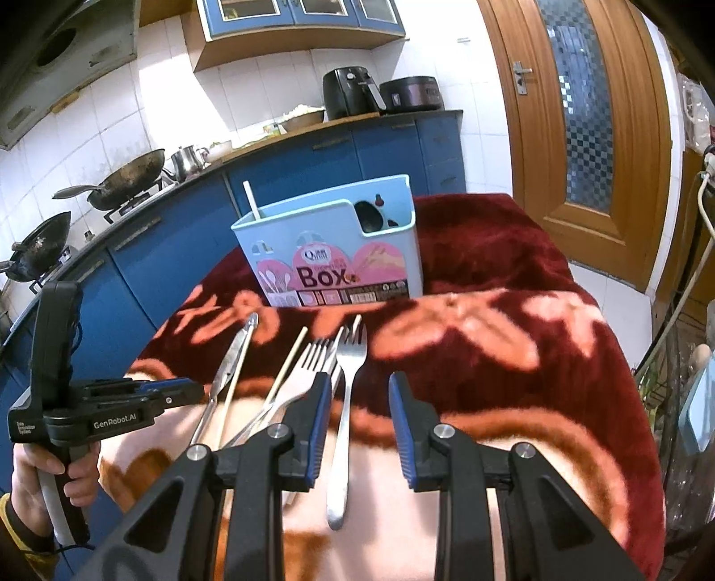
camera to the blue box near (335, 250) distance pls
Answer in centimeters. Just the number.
25.1
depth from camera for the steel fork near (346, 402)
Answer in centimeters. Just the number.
18.8
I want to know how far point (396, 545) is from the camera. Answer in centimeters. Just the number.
10.6
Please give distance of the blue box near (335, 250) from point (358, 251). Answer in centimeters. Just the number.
2.1
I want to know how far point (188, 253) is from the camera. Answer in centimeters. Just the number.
62.9
